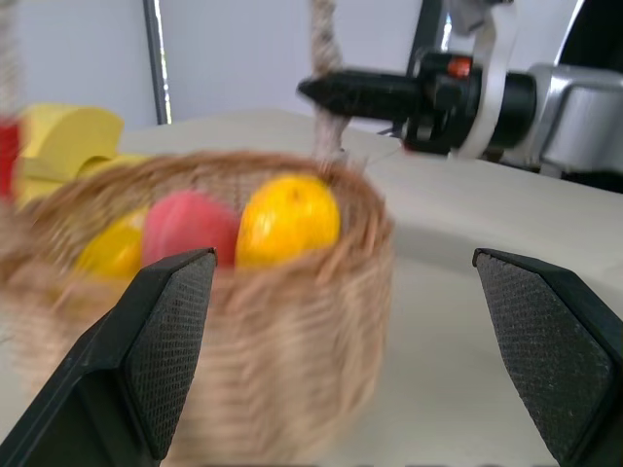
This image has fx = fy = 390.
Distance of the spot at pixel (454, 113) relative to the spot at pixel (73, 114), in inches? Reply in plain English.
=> The spot at pixel (73, 114) and the spot at pixel (454, 113) sit about 14.2 inches from each other.
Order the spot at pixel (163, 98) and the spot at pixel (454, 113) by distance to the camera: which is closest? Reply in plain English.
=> Comparing the spot at pixel (163, 98) with the spot at pixel (454, 113), the nearer to the camera is the spot at pixel (454, 113).
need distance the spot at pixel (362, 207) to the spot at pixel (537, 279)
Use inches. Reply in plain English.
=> distance from the spot at pixel (362, 207) to the spot at pixel (537, 279) is roughly 4.8 inches
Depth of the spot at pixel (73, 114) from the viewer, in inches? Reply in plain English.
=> The spot at pixel (73, 114) is at a depth of 14.9 inches.
